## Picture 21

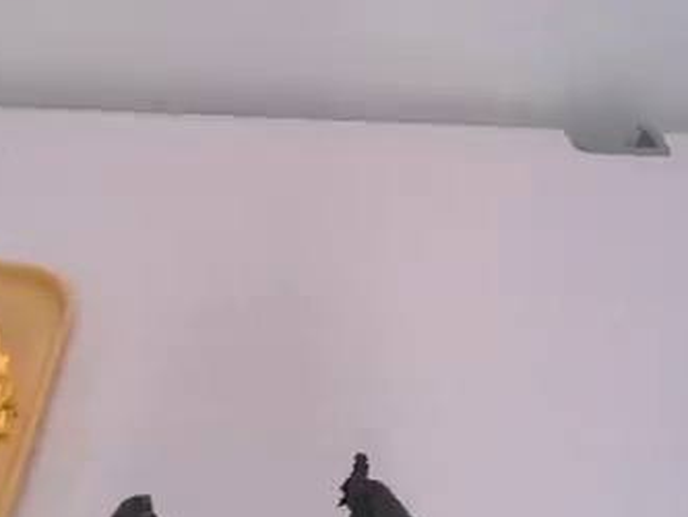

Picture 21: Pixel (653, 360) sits 0.411 meters from the camera.
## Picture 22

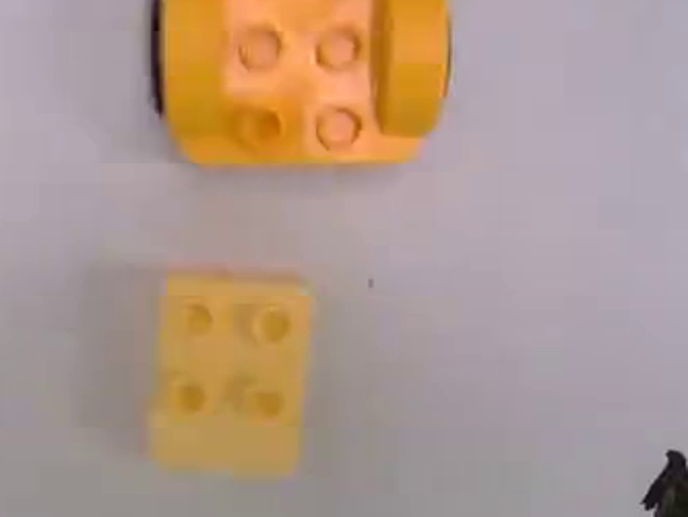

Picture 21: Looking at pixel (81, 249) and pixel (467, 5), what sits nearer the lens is pixel (81, 249).
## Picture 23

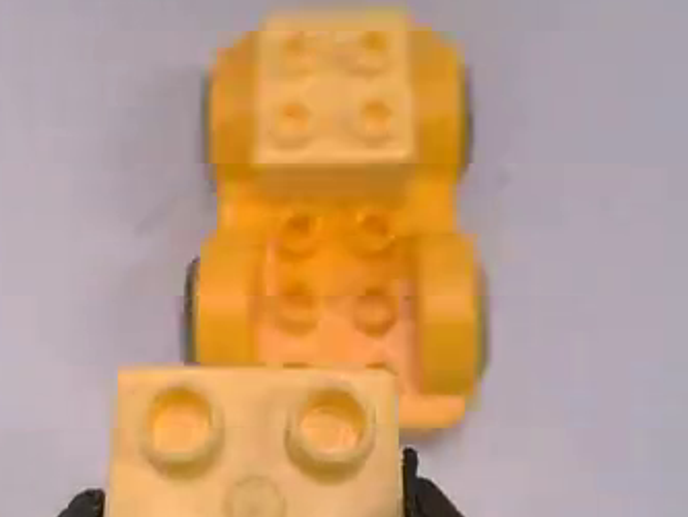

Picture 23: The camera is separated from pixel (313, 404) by 0.092 meters.
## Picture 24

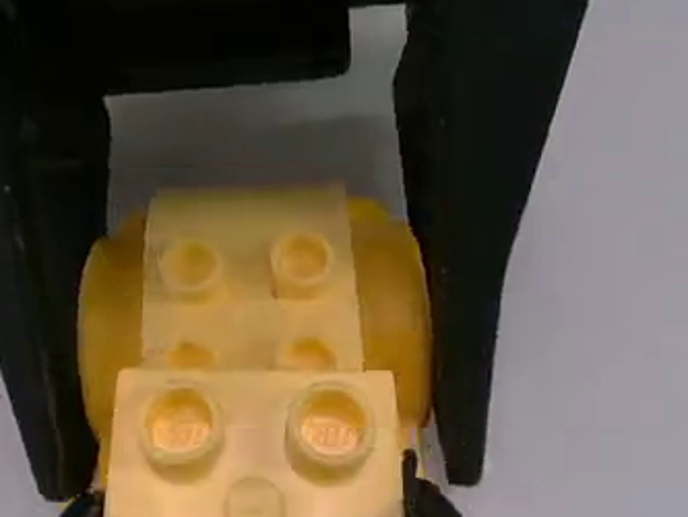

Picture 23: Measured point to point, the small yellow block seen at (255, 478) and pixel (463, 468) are 0.097 meters apart.
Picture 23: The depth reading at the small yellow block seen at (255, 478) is 0.087 meters.
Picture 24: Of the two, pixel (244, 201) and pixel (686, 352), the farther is pixel (686, 352).
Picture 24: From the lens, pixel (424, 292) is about 0.122 meters away.
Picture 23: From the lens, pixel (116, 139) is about 0.206 meters away.
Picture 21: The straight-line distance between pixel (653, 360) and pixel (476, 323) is 0.086 meters.
